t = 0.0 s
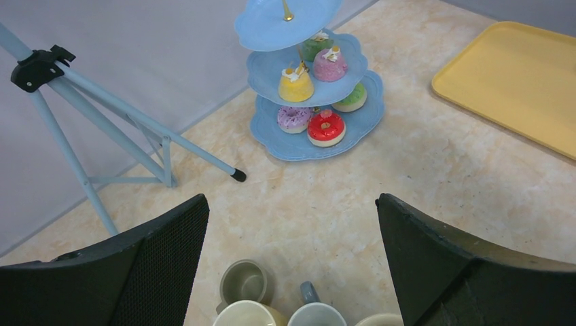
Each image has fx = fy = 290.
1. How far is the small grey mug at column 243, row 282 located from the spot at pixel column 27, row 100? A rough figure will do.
48cm.
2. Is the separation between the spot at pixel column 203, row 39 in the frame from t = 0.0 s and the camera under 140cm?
Yes.
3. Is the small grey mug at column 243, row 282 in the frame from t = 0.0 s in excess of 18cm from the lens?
Yes.
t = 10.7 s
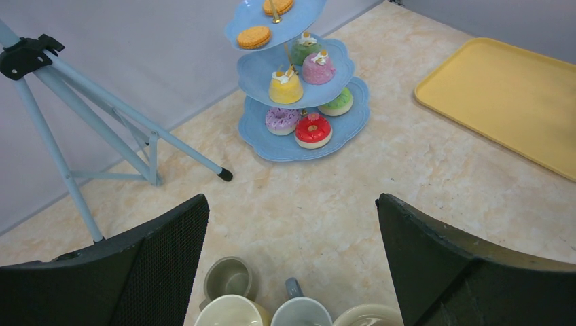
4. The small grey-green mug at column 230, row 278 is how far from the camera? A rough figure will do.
42cm.
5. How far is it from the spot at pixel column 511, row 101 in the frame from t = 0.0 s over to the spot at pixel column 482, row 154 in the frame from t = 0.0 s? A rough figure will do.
11cm.
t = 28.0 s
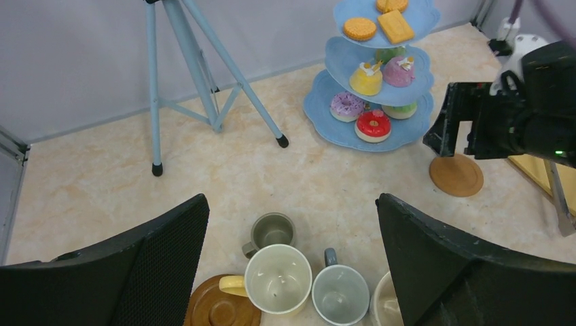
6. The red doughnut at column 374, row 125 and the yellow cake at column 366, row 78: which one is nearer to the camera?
The yellow cake.
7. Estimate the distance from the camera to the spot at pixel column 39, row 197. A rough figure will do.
55cm.
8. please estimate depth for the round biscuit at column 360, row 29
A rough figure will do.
43cm.
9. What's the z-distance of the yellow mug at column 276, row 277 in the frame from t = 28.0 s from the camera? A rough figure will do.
44cm.
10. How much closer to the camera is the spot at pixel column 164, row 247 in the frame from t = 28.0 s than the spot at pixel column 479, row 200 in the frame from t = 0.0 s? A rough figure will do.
31cm.
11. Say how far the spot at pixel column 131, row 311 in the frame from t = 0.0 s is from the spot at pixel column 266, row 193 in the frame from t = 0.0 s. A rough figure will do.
43cm.
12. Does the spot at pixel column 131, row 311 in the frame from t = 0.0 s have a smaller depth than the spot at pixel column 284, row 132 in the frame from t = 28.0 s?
Yes.
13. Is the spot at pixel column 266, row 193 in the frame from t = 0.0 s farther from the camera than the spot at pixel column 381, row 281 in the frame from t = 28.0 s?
Yes.
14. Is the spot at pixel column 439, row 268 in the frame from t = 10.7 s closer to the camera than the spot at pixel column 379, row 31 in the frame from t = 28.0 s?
Yes.
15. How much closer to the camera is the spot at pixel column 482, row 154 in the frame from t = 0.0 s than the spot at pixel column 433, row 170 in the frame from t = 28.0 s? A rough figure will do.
8cm.
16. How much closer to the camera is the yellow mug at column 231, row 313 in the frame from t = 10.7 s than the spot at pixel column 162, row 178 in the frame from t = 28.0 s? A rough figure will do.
24cm.
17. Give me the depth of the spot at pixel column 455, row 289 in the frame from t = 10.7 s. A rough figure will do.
8cm.
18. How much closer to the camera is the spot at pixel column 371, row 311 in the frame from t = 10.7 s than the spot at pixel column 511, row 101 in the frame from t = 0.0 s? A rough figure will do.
21cm.
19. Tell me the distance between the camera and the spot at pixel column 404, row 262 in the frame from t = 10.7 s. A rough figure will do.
11cm.
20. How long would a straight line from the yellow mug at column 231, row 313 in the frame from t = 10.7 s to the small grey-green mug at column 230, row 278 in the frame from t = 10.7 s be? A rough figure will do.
10cm.
